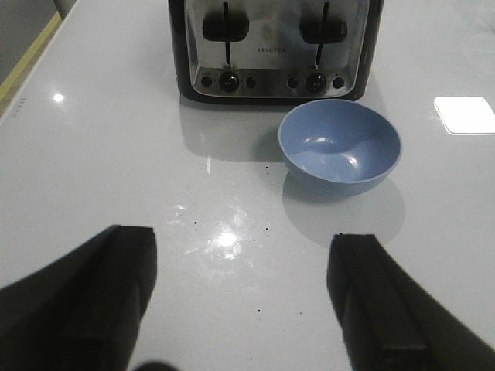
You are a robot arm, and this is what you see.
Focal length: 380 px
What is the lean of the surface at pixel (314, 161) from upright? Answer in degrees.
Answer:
86°
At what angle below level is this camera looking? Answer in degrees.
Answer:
51°
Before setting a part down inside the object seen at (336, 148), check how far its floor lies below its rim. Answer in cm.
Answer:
5.7 cm
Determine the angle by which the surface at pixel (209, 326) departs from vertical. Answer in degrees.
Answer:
90°
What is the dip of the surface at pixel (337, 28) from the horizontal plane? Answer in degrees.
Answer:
18°
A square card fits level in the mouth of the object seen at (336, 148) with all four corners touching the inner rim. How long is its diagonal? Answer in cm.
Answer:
12.9 cm
